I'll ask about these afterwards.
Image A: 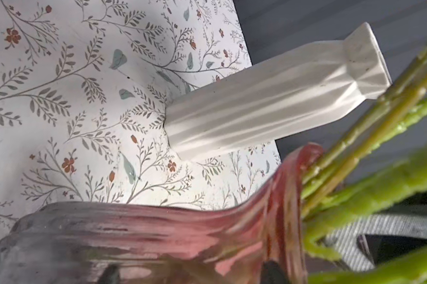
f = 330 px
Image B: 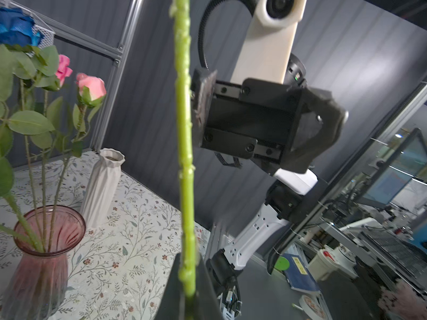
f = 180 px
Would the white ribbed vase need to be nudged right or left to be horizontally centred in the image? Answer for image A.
left
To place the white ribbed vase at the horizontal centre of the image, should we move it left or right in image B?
right
